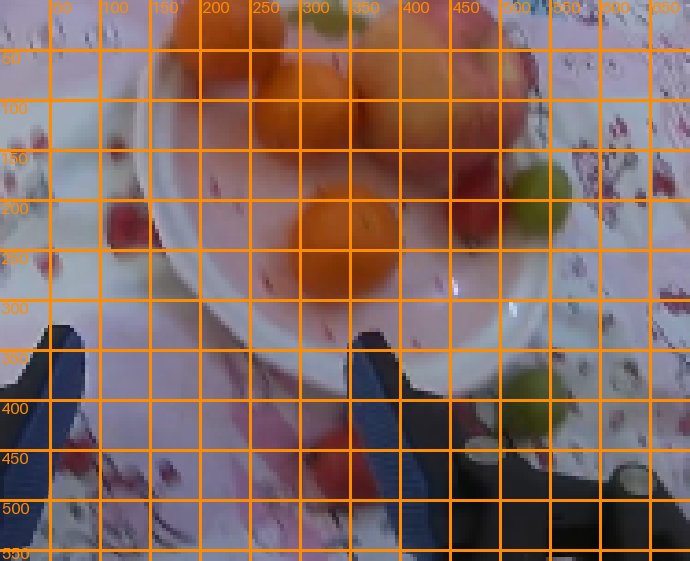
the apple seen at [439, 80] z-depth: 20 centimeters
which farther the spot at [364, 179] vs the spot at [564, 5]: the spot at [564, 5]
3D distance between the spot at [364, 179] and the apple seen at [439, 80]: 6 centimeters
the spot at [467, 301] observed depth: 24 centimeters
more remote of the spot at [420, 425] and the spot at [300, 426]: the spot at [300, 426]
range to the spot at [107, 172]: 19 centimeters
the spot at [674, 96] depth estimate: 35 centimeters
